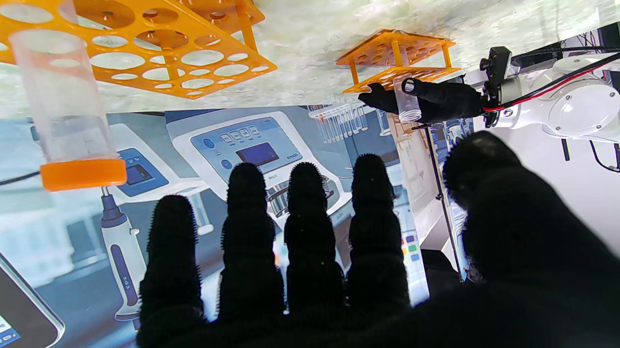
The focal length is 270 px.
Tell me the distance between the camera and the orange-capped tube at x=67, y=106.
(1) 42 cm
(2) 12 cm
(3) 23 cm
(4) 79 cm
2

Looking at this photo, is pixel x=446, y=90 farther from the camera than pixel x=94, y=142?
(1) No
(2) Yes
2

Say which is more distant from the camera: pixel x=404, y=129 or pixel x=562, y=19.
(1) pixel x=404, y=129
(2) pixel x=562, y=19
1

Give me the range from the camera to pixel x=290, y=126.
(1) 275 cm
(2) 160 cm
(3) 93 cm
3

hey which is further back, pixel x=520, y=41 or pixel x=493, y=97
(1) pixel x=493, y=97
(2) pixel x=520, y=41
2

